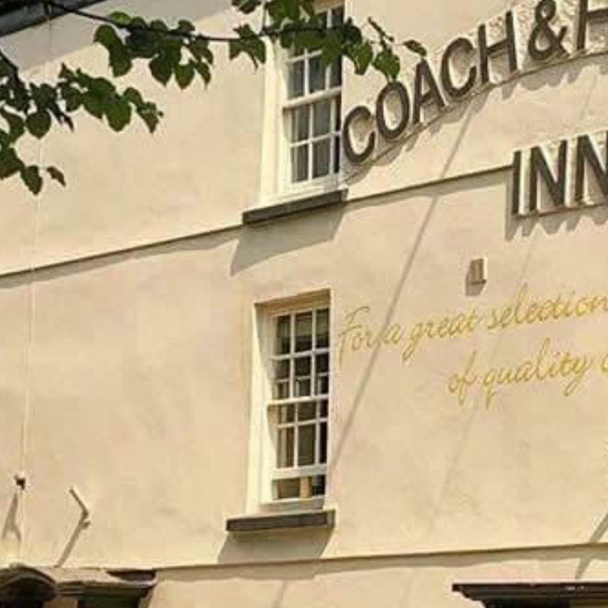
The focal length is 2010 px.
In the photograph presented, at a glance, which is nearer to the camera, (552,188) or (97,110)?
(97,110)

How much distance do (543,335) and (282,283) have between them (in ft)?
9.74

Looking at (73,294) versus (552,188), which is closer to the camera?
(552,188)

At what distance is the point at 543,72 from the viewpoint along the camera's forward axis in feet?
49.5

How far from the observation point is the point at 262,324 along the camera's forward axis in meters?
17.3

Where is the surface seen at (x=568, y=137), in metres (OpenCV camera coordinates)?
(1.95, -1.22, 14.84)

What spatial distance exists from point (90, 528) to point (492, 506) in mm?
4894

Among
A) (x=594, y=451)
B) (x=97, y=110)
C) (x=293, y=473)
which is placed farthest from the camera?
(x=293, y=473)

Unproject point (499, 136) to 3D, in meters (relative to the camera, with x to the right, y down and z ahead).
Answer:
(1.49, -1.28, 15.34)

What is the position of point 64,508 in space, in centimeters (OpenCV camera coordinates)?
(-222, 190, 1875)

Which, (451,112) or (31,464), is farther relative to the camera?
(31,464)

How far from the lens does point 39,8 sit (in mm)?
19845

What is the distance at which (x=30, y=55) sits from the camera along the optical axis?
20511mm

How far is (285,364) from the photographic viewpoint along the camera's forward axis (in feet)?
56.3

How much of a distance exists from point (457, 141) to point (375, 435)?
2397mm

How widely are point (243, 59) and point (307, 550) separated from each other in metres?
4.48

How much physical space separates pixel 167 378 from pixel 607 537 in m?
5.22

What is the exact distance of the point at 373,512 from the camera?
621 inches

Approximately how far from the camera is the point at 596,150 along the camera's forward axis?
575 inches

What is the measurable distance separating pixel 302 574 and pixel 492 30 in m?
4.60

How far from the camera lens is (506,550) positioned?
14639 mm

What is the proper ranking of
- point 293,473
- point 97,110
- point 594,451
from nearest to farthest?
point 97,110 < point 594,451 < point 293,473

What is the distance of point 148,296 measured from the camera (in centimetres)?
1826
